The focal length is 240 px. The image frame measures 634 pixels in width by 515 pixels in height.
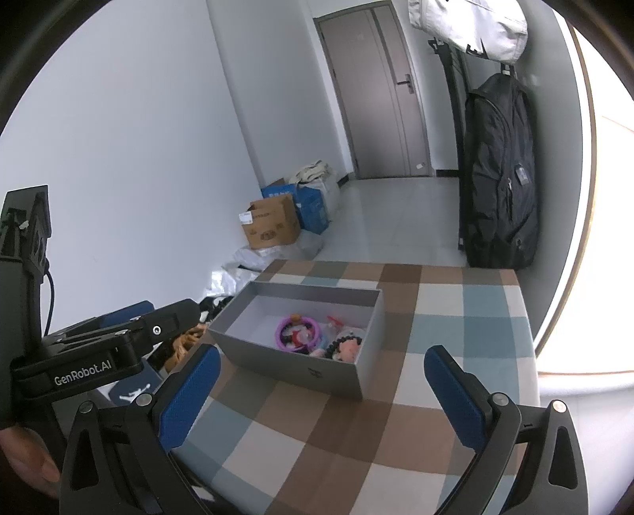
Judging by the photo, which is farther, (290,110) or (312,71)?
(312,71)

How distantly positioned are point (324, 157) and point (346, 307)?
84.19 inches

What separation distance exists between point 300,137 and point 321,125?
0.423 meters

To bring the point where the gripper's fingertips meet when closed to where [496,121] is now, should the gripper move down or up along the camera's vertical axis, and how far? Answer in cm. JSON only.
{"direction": "up", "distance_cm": 30.4}

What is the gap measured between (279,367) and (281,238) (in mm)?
1063

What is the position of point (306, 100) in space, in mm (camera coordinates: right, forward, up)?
(-144, 1733, 1529)

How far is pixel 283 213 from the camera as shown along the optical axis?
1.174 metres

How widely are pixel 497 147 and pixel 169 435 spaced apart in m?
0.513

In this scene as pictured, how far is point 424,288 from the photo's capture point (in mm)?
325

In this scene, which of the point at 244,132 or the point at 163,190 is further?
the point at 244,132

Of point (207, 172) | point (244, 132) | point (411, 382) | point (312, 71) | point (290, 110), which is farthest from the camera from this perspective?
point (312, 71)

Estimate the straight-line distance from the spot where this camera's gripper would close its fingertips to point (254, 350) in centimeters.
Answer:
12.9

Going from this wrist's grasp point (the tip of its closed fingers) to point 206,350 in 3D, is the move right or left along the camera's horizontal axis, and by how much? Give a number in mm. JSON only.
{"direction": "left", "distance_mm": 50}

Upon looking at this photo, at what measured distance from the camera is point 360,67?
1.744 meters

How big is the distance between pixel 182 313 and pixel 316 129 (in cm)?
223.6

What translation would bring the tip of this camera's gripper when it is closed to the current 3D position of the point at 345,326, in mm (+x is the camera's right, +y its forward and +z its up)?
(26, 168, -26)

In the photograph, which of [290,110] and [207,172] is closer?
[207,172]

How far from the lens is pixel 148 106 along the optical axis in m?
0.672

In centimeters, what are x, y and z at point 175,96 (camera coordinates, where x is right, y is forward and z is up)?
(-70.8, 77.0, 85.8)

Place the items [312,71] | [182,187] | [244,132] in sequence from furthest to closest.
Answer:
[312,71], [244,132], [182,187]

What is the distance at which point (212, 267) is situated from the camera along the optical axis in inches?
45.46

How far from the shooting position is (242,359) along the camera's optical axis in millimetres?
262

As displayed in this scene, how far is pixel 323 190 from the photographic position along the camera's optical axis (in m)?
1.532

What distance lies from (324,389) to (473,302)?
8.45 inches

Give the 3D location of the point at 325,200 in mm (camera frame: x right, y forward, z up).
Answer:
(11, 1564, 495)

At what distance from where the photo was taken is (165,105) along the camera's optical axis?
2.446 ft

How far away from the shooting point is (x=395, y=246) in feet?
4.100
